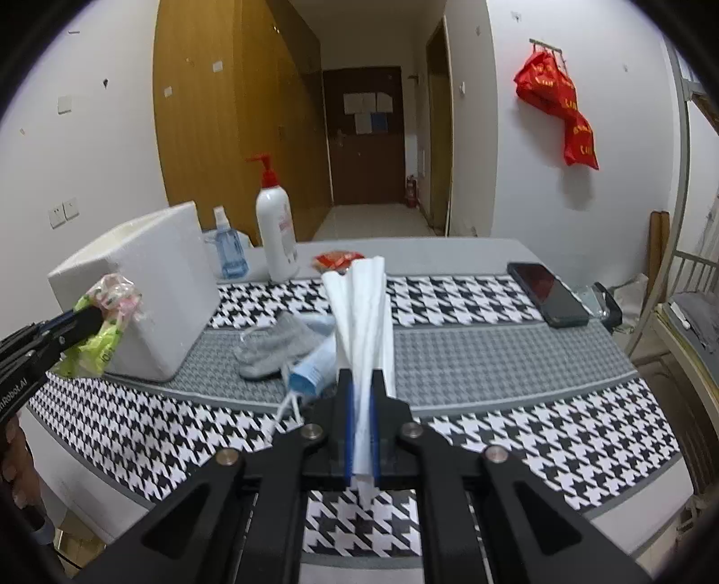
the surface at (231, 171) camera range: 1.24 meters
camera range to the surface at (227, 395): 0.24 meters
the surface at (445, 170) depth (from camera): 2.40 meters
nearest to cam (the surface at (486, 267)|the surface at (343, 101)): The surface at (486, 267)
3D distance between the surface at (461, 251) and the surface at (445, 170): 2.39 meters
